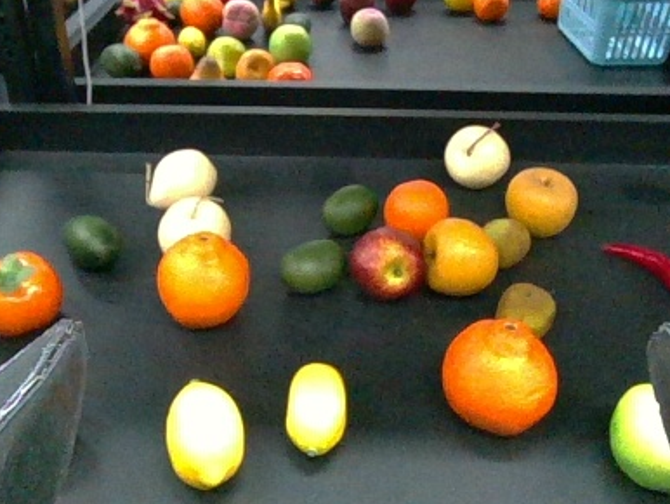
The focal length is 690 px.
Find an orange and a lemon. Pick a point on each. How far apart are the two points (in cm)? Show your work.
Orange: pixel (500, 379), depth ≈ 58.1 cm
Lemon: pixel (203, 417), depth ≈ 56.1 cm
Difference across the image ≈ 24.8 cm
Depth difference = 58.1 − 56.1 = 2.0 cm
Straight-line distance = √(difference across the image² + depth difference²) = √(24.8² + 2.0²) = 24.9 cm
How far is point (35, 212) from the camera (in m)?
0.930
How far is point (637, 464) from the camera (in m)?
0.545
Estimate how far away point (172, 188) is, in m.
0.885
